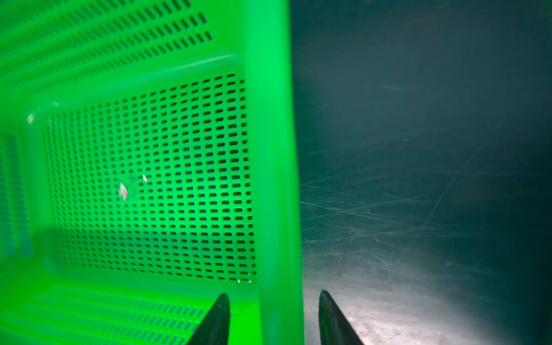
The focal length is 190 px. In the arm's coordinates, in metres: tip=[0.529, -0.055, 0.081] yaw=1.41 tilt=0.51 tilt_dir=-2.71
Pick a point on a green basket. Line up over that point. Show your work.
Green basket: pixel (150, 198)
Spot straight below the gripper: (271, 294)
Gap right in the picture ≈ -0.150 m
Gap up in the picture ≈ 0.031 m
Picture right, in the arm's axes = (cos(yaw), sin(yaw)) = (cos(1.41), sin(1.41)) = (0.160, 0.987)
Picture up, in the arm's axes = (-sin(yaw), cos(yaw)) = (-0.987, 0.160)
Move = gap right × picture right + gap up × picture up = -0.150 × (0.160, 0.987) + 0.031 × (-0.987, 0.160) = (-0.055, -0.143) m
Goal = tip + move = (0.529, -0.055) + (-0.055, -0.143) = (0.474, -0.198) m
Length of the move = √((-0.055)² + (-0.143)²) = 0.153 m
Lined up to begin with (within 0.02 m)? 0.153 ≥ 0.02, so no
